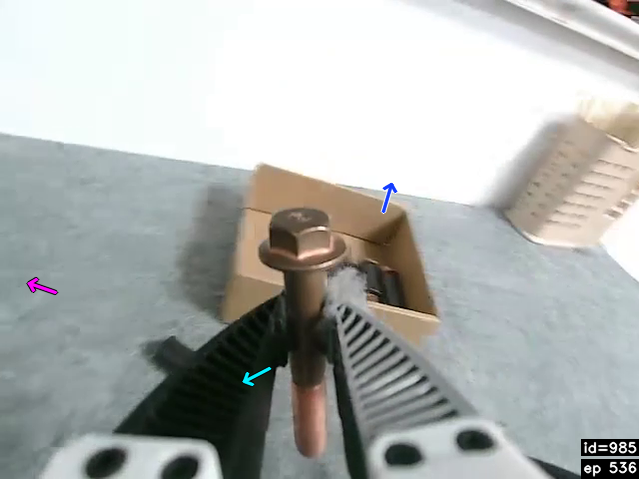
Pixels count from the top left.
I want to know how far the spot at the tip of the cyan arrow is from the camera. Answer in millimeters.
94

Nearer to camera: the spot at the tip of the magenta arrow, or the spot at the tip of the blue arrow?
spot at the tip of the magenta arrow

